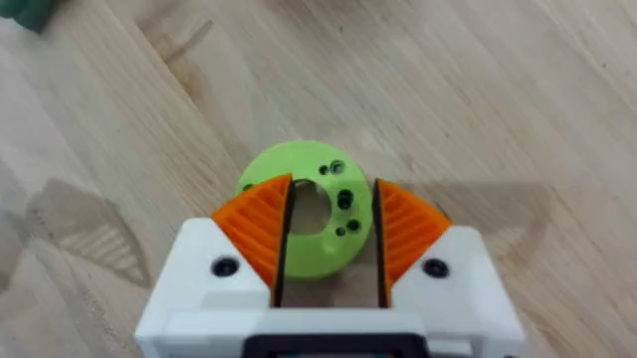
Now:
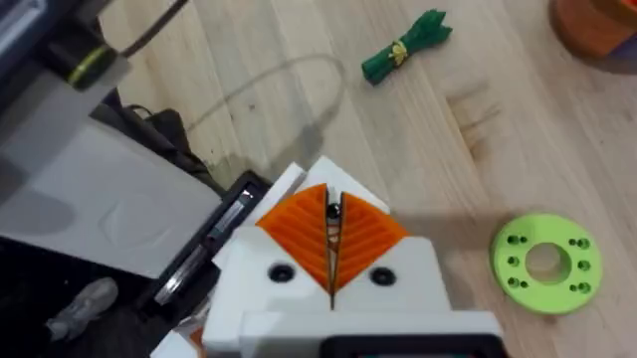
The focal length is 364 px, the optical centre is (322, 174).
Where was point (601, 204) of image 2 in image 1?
[359, 109]
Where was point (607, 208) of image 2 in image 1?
[368, 112]
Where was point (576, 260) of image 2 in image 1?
[335, 192]
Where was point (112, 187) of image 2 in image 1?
out of view
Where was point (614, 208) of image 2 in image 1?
[376, 109]
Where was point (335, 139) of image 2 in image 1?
[1, 121]
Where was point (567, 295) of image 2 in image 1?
[337, 245]
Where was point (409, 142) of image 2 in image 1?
[102, 97]
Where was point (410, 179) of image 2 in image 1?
[114, 147]
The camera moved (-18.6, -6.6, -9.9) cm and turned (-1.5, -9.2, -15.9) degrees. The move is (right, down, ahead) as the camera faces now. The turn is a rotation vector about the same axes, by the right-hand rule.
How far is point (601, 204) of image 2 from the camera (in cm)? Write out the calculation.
Match in image 1: (359, 109)
Lens distortion: small
With the camera's turn undone = (359, 109) rotated by (1.5, 9.2, 15.9) degrees = (438, 118)
Shift in x = 438 - 601 = -163 px
Pixels from centre = 438 - 322 = 116 px
Depth = (focal length * move right - pixels from centre * move ahead) / shift = (364 * (-18.6) - 116 * (-9.9)) / (-163) = (-6770.4 - (-1148.4)) / (-163) = -5622 / (-163) = 34.5 cm
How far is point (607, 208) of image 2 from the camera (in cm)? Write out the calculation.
Match in image 1: (368, 112)
Lens distortion: small
With the camera's turn undone = (368, 112) rotated by (1.5, 9.2, 15.9) degrees = (446, 124)
Shift in x = 446 - 607 = -161 px
Pixels from centre = 446 - 322 = 124 px
Depth = (focal length * move right - pixels from centre * move ahead) / shift = (364 * (-18.6) - 124 * (-9.9)) / (-161) = (-6770.4 - (-1227.6)) / (-161) = -5542.8 / (-161) = 34.4 cm
